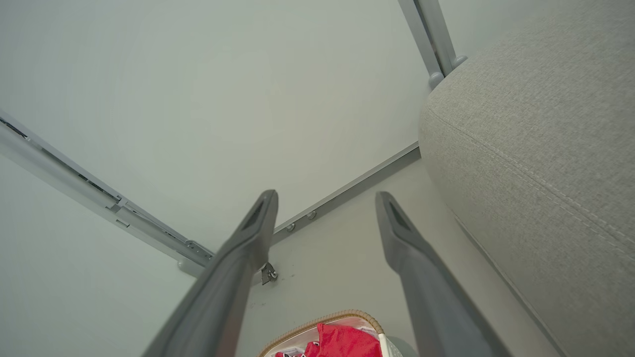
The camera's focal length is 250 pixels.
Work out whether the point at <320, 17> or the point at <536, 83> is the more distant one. the point at <320, 17>
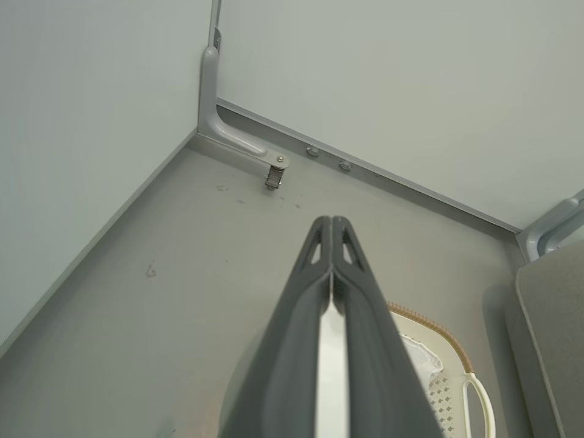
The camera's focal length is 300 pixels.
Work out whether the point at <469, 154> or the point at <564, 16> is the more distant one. the point at <469, 154>
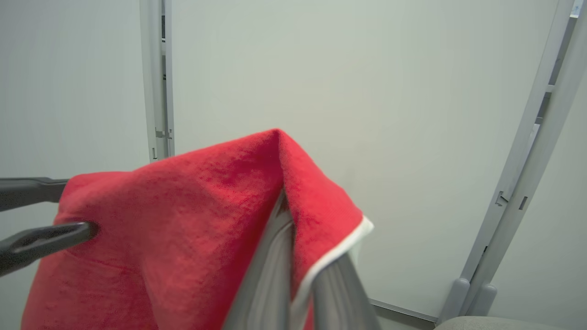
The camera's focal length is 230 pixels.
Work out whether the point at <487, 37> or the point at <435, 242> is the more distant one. the point at <435, 242>
